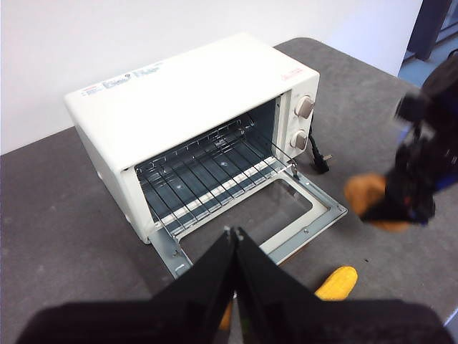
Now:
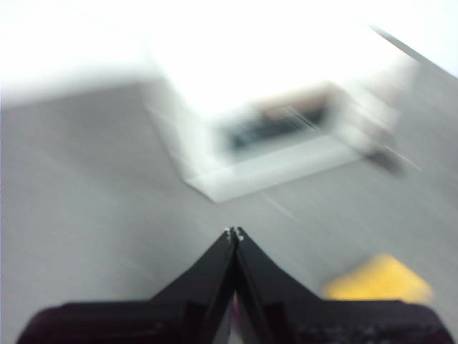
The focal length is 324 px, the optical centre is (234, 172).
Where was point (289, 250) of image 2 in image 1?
hidden
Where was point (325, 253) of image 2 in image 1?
hidden
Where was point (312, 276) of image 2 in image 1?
hidden
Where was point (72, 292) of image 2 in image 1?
out of view
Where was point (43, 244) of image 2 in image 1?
out of view
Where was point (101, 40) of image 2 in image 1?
[24, 108]
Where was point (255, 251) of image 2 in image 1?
on the gripper
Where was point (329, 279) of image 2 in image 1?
hidden
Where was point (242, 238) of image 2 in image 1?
on the gripper
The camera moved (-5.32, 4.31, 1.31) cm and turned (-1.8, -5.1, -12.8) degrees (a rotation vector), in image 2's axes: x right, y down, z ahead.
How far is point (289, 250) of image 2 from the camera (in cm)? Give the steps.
In image 1: hidden, so can't triangulate
Depth by eye ≈ 50.2 cm
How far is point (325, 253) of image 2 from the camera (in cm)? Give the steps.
In image 1: hidden, so can't triangulate
Depth by eye ≈ 50.3 cm
